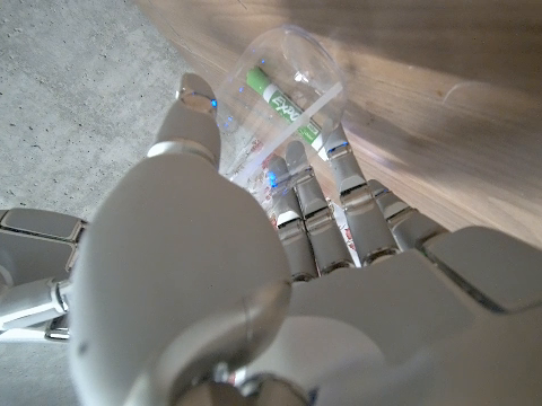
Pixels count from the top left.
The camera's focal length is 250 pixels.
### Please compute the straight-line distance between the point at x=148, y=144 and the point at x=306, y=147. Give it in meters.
Somewhere around 0.766m.

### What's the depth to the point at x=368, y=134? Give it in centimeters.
18.3cm, roughly.

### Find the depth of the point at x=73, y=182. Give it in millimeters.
About 737mm from the camera.

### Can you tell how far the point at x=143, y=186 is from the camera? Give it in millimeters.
Somewhere near 61mm.

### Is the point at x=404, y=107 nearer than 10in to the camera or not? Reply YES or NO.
YES

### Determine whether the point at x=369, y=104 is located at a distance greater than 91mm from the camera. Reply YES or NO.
YES

